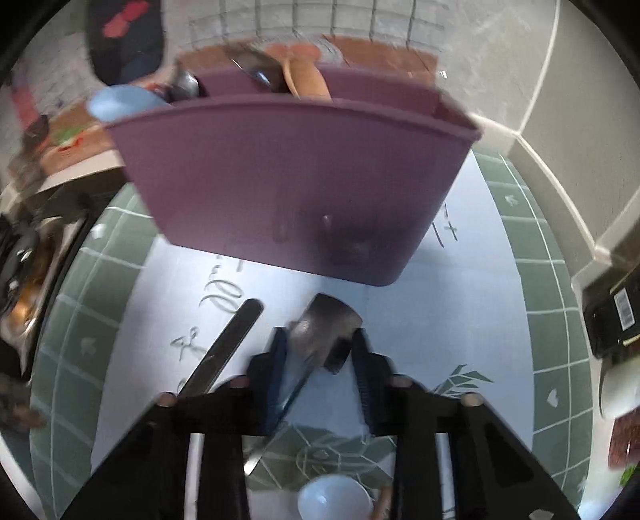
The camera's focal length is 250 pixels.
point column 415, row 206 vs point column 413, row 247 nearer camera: point column 415, row 206
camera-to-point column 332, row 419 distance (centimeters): 11.2
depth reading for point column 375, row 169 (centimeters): 8.7
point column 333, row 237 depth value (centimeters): 12.5
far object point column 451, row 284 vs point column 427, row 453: point column 451, row 284
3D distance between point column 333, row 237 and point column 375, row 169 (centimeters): 4.6
